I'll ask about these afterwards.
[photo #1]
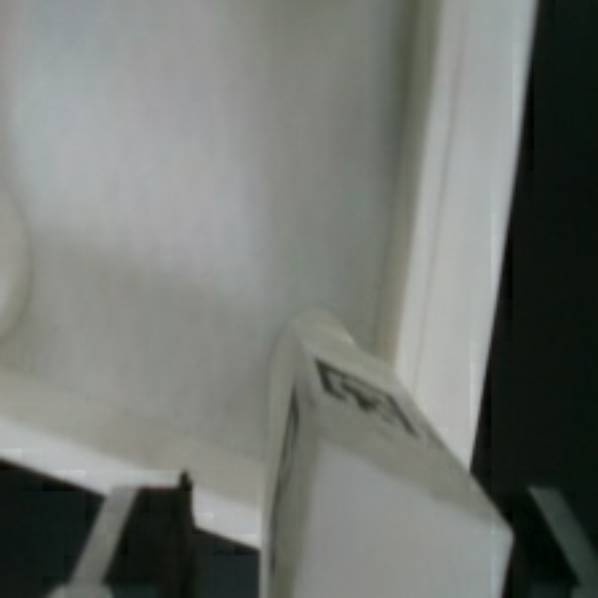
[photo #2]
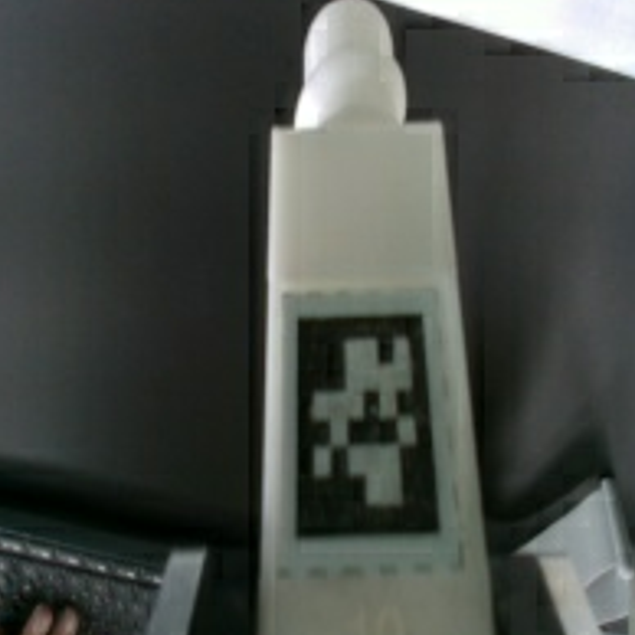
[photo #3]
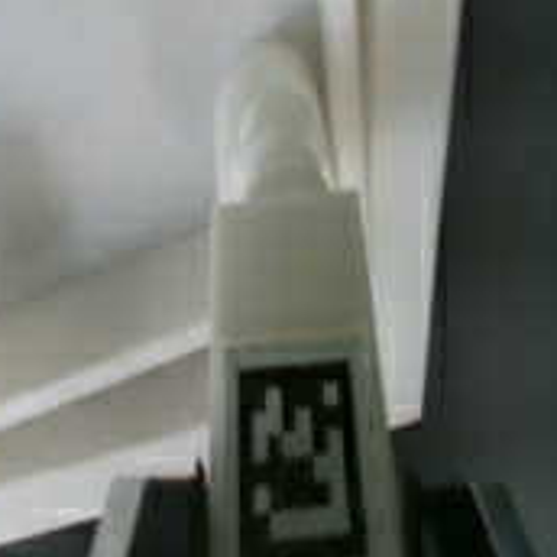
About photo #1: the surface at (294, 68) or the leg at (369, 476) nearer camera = the leg at (369, 476)
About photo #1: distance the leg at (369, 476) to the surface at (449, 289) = 72 mm
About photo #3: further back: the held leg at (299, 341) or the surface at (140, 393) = the surface at (140, 393)
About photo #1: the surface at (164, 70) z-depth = 142 mm
